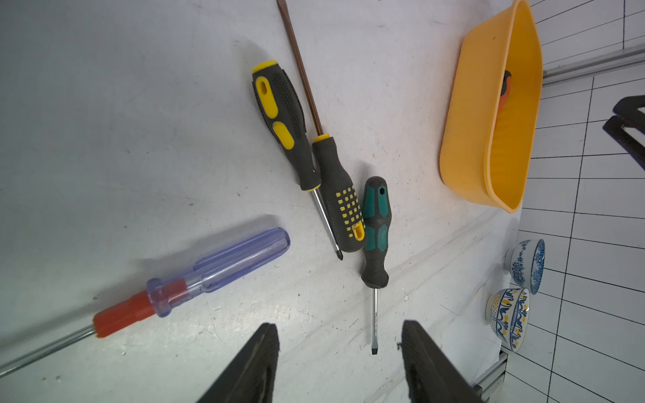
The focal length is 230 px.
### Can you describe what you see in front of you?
Four screwdrivers lie on a pale surface, with a yellow-orange plastic container and two patterned bowls near a white tiled area, and dark gripper fingers show at the edge.

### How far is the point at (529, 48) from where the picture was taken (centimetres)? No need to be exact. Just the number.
34

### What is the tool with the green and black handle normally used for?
It is normally used for turning screws to tighten or loosen them.

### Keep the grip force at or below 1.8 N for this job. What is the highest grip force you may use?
1.8 N

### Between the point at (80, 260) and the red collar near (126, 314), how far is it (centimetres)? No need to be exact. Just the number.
3

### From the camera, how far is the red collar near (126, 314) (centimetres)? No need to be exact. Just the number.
11

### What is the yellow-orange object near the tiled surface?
A plastic container

